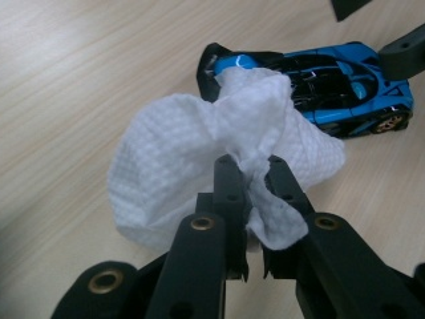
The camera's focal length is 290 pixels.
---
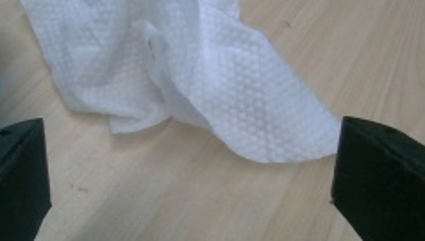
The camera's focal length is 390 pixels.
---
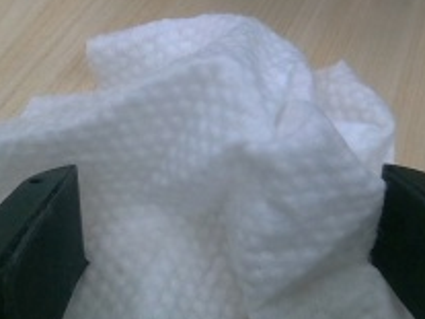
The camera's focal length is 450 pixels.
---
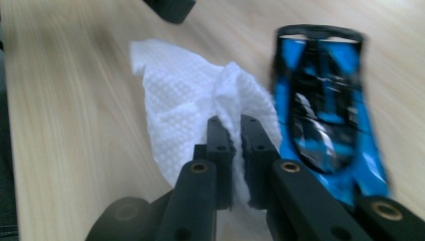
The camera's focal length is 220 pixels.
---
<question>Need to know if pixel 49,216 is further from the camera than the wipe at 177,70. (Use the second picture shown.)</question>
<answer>no</answer>
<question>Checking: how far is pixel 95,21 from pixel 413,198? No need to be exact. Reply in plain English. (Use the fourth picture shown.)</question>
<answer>Roughly 325 millimeters.</answer>
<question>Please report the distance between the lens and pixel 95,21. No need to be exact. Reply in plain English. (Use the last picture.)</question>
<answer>247 millimeters or so.</answer>
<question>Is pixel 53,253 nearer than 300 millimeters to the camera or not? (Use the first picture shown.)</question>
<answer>yes</answer>
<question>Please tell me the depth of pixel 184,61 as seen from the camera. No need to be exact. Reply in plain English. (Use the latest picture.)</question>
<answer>It's roughly 180 millimeters from the lens.</answer>
